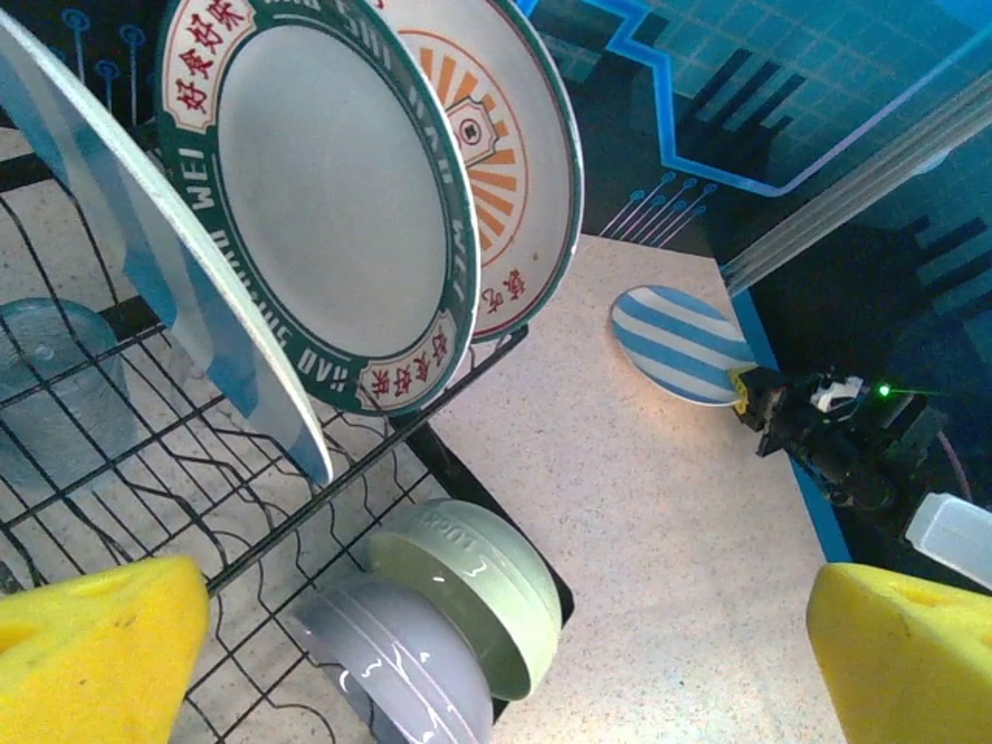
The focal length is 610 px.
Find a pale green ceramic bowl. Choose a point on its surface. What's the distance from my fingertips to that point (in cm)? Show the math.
Where the fingertips would meet: at (504, 592), depth ≈ 9.3 cm
Pale green ceramic bowl: at (453, 551), depth ≈ 37.5 cm
Ahead = object depth - fingertip depth = 37.5 - 9.3 = 28.2 cm
Right of the fingertips ≈ -2.8 cm
Down from the fingertips ≈ 7.8 cm
Total distance = √(ahead² + right² + down²) = √(28.2² + (-2.8)² + 7.8²) = 29.4 cm
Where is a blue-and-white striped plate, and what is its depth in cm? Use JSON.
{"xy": [676, 337], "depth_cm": 81.2}
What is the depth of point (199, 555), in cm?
42.8
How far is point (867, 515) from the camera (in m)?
0.579
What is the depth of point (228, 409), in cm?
47.9
